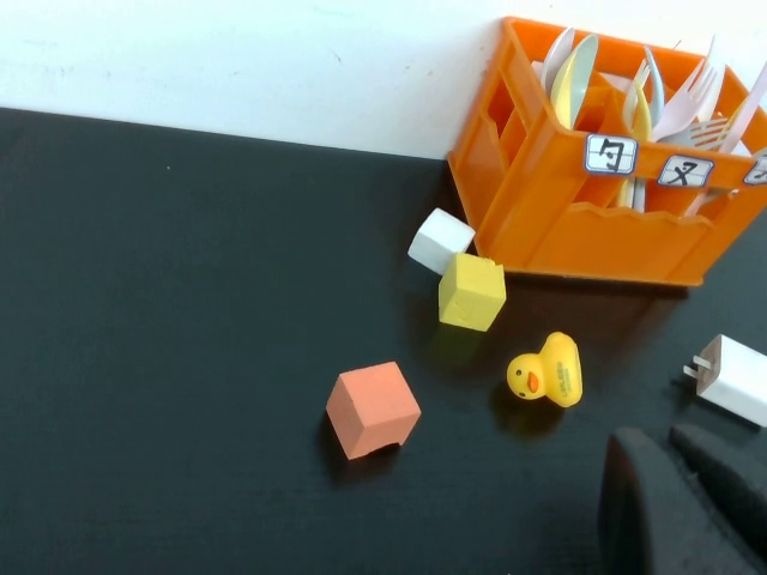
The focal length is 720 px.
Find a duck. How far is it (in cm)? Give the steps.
Position in the image: (549, 371)
Opposite edges: (507, 369), (580, 369)
Span in the image = 580 − 507 = 73 px
Physical span ≈ 4.8 cm
Depth = focal length × physical span ÷ span in the image = 720 × 4.8 ÷ 73 = 47.3 cm
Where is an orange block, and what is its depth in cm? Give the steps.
Position in the image: (374, 412)
Opposite edges: (330, 421), (413, 397)
Span in the image = √((413 − 330)² + (421 − 397)²) = 86 px
Physical span ≈ 5.3 cm
Depth = focal length × physical span ÷ span in the image = 720 × 5.3 ÷ 86 = 44.4 cm
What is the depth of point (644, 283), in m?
0.635
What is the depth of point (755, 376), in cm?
54.2
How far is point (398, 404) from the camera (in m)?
0.418
